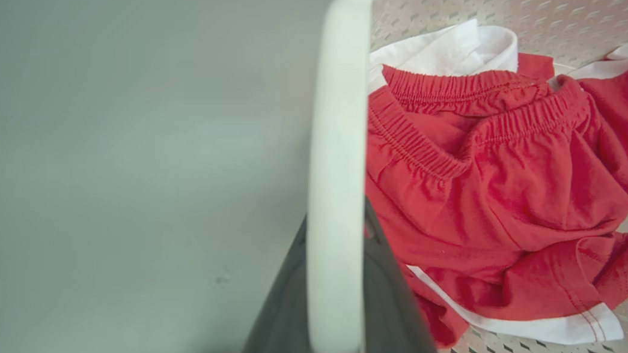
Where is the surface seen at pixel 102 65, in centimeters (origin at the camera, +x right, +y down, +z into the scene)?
(-19.6, -10.4, 28.6)

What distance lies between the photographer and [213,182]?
0.287 metres

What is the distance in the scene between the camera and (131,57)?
11.29 inches

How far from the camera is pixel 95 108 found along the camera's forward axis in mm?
286

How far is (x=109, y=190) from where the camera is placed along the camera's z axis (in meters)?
0.288

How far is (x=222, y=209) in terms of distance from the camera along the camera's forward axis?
0.945 feet

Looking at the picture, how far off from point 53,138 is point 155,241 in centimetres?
13.5

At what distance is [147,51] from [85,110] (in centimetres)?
8.0

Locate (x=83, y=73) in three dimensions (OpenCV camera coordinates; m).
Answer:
(-0.213, -0.096, 0.286)

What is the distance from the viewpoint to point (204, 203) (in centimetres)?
28.7

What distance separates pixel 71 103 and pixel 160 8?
0.400 feet

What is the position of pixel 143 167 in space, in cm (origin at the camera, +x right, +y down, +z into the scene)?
(-15.9, -0.8, 28.7)

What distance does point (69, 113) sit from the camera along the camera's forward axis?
0.286 metres

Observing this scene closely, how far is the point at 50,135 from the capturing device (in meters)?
0.288

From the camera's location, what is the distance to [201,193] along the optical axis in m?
0.287
